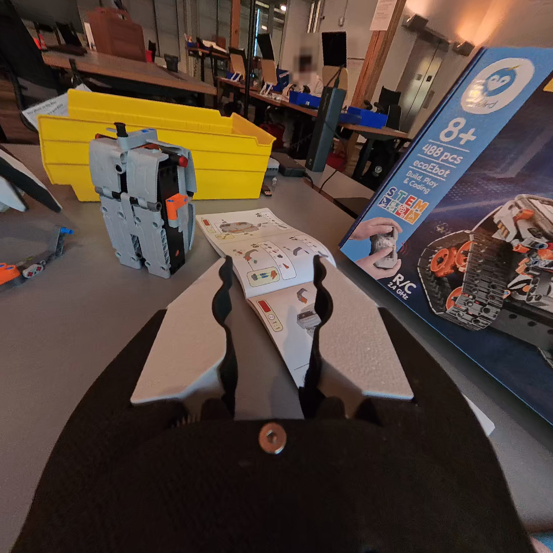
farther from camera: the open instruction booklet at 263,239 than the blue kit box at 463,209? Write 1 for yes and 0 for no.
1
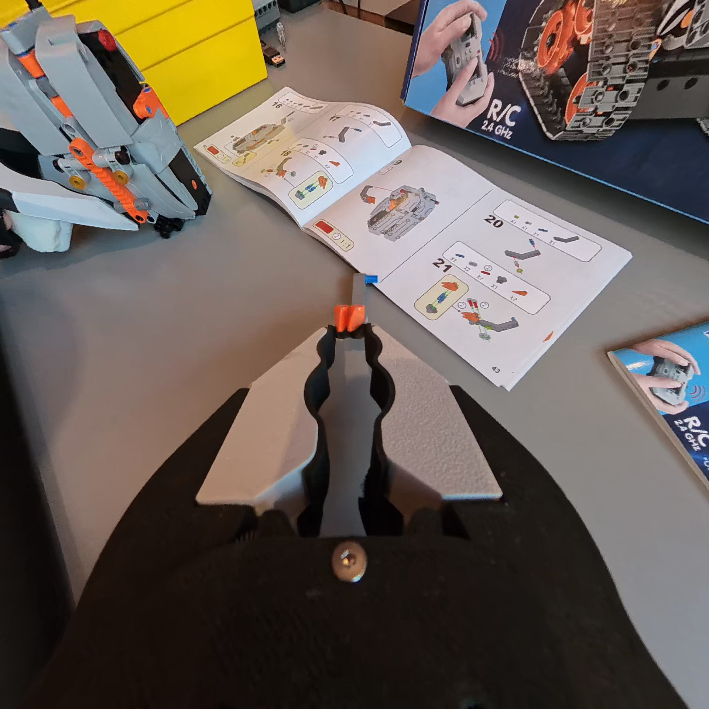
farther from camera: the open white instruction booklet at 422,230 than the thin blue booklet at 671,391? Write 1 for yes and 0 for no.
1
